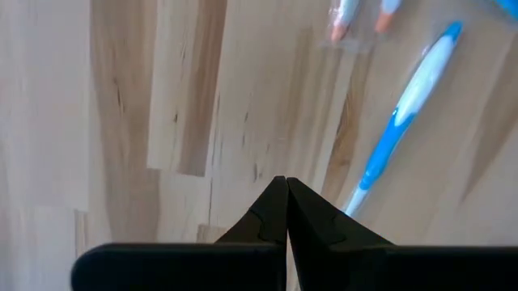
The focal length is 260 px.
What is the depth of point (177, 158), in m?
0.193
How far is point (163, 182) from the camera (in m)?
0.198
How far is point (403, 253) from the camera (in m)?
0.035
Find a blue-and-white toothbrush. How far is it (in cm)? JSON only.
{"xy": [426, 76], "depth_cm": 16.9}
